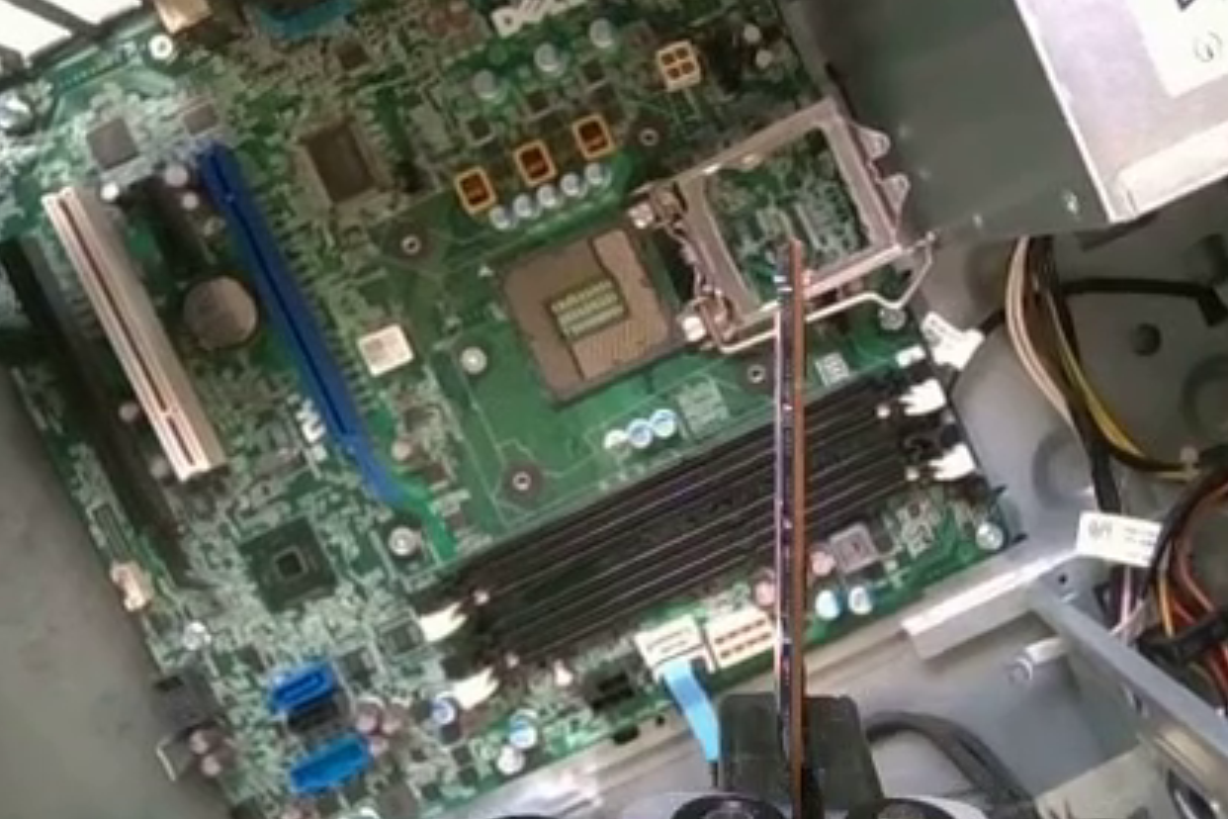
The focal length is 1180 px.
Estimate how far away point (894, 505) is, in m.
0.349
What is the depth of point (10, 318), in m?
0.333
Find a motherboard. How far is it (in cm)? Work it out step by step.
Pixel: (366, 292)
Edge pixels: (85, 516), (878, 169)
Size in pixels = sqrt((878 - 85)^2 + (516 - 169)^2) = 866 px
True size: about 24.7 cm
Distance from the camera = focal length * true size / size in pixels = 1180 * 24.7 / 866 = 33.7 cm
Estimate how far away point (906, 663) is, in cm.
36.9
